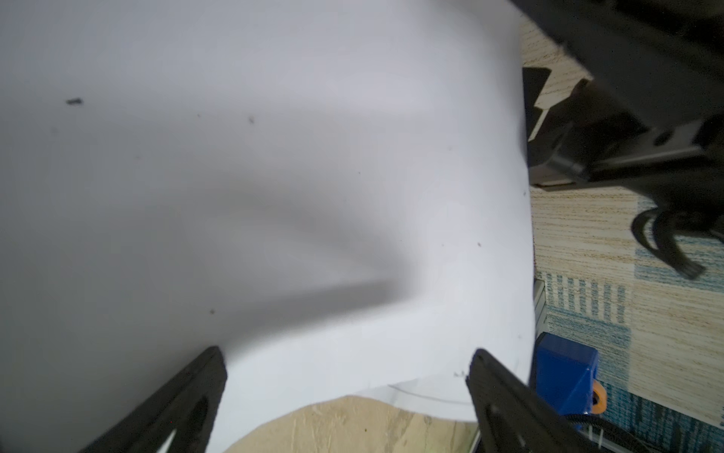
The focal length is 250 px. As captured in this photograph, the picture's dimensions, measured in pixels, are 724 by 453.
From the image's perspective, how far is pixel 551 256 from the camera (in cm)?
39.4

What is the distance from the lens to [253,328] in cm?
9.6

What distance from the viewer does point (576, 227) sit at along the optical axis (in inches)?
13.91

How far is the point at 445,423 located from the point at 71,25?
11.79 inches

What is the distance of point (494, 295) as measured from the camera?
0.14 m

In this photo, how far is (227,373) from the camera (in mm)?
93

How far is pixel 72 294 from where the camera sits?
69mm

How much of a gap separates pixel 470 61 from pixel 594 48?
0.161ft

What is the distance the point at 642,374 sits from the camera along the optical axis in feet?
1.26

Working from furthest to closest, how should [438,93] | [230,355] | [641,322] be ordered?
[641,322], [438,93], [230,355]

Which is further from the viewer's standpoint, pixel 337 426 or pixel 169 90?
pixel 337 426

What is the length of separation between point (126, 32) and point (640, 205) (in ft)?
1.54

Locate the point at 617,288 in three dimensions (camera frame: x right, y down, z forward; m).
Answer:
(0.377, 0.091, 0.354)

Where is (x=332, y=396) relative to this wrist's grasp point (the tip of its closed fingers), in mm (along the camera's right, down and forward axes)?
(-8, 31, 30)

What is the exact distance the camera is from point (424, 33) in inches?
4.24

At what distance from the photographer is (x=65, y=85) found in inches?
2.62

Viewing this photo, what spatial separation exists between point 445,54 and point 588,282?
1.440 ft

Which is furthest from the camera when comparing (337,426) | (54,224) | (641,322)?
(641,322)

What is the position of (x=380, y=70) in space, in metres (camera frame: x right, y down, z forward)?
(0.012, -0.056, 0.102)

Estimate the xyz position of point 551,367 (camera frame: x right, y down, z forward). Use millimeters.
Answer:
(289, 198, 361)

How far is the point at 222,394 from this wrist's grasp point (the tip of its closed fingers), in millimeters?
49

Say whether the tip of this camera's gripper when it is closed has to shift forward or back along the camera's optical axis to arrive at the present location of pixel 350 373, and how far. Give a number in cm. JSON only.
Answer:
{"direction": "forward", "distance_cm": 3.2}

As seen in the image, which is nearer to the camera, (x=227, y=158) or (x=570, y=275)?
(x=227, y=158)

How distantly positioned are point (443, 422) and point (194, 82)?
0.890 ft

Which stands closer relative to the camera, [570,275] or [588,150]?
[588,150]

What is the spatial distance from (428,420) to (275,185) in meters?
0.21

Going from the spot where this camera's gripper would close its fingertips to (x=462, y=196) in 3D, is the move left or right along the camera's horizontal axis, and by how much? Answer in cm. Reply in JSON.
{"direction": "right", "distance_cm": 5.5}
